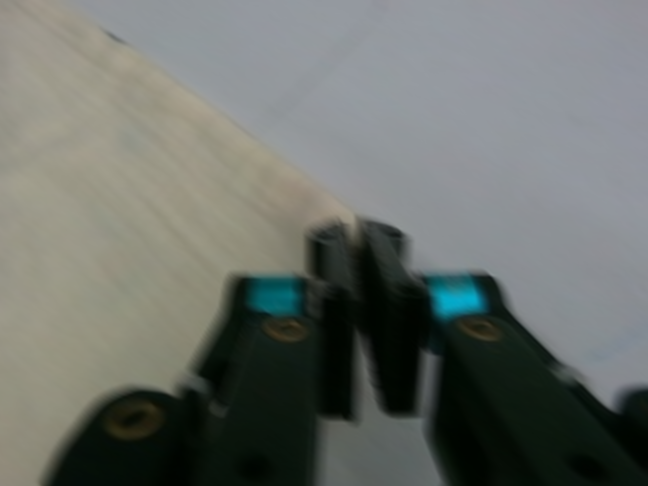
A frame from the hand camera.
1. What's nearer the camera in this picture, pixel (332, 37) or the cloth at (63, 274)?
The cloth at (63, 274)
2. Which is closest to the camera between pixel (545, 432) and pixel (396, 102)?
Pixel (545, 432)
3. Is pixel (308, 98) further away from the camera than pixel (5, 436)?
Yep
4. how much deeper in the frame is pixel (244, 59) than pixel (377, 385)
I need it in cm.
8.7 cm
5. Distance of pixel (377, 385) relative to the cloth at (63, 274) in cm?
11.2 cm
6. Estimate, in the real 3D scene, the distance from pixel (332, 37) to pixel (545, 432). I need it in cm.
16.3 cm
